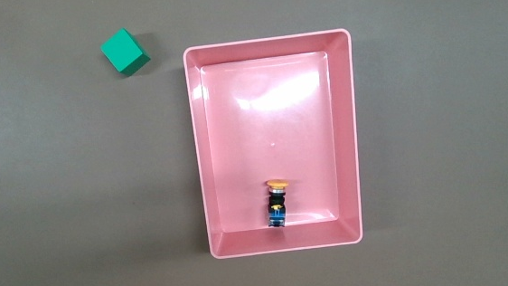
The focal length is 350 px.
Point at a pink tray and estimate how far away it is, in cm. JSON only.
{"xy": [272, 100], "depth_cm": 60.5}
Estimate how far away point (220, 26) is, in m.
0.582
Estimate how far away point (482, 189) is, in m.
0.631
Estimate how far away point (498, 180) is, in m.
0.628
